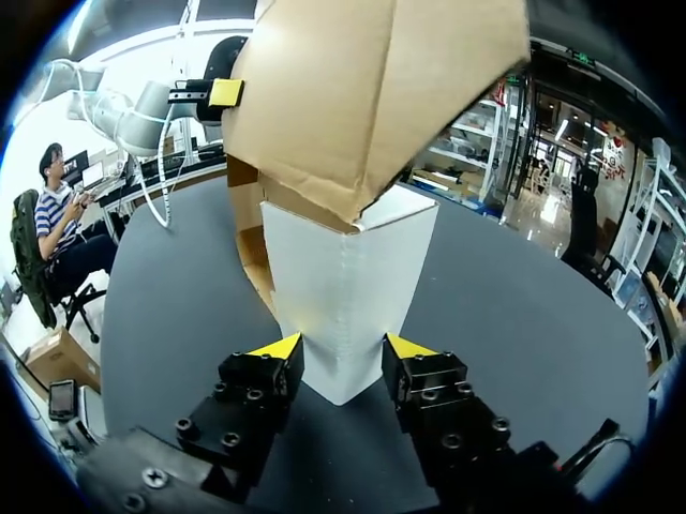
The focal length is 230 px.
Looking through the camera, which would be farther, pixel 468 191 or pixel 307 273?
pixel 468 191

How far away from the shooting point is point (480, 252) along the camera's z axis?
1.026ft

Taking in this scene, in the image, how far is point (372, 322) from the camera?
3.69 inches

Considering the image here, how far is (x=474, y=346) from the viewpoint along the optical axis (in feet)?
0.567

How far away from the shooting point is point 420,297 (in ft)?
0.744

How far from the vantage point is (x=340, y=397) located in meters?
0.124

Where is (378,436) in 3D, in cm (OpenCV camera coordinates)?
(2.2, 11.7, 11.3)

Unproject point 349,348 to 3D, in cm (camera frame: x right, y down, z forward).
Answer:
(0.2, 3.9, 9.2)

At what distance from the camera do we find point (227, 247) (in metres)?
0.284

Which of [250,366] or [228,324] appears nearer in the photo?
[250,366]

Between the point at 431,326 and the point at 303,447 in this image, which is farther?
the point at 431,326

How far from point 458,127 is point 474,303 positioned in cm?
264.4

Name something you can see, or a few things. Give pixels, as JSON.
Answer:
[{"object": "brown lid", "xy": [343, 96]}]

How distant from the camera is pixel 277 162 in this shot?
81 mm

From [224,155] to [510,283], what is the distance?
1.430 meters

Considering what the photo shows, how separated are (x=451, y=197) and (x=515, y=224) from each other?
118.1 centimetres

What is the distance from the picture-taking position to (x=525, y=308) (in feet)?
0.687

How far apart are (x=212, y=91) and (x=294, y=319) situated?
0.177 m
